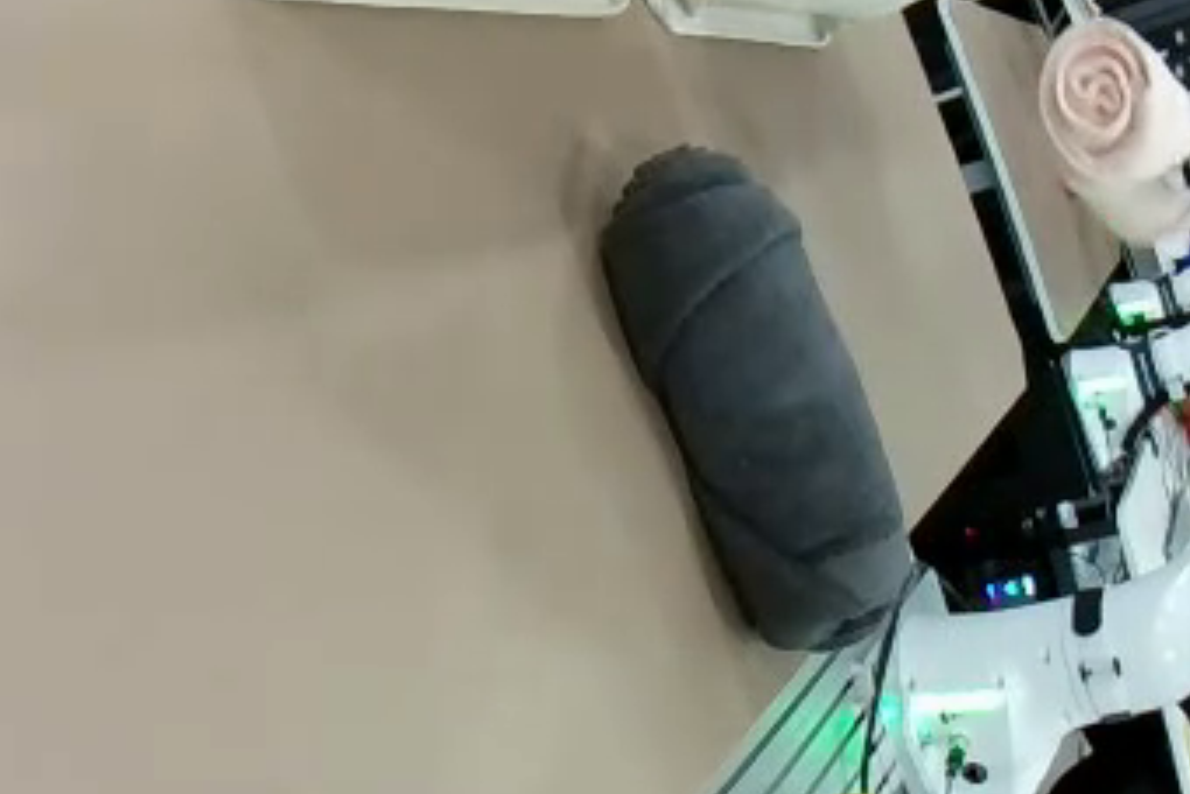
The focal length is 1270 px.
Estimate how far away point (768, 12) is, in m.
0.702
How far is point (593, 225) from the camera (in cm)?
51.0
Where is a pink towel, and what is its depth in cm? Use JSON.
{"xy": [1121, 117], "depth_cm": 57.1}
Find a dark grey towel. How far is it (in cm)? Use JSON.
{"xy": [740, 351], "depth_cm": 48.6}
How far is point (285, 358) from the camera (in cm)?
34.1
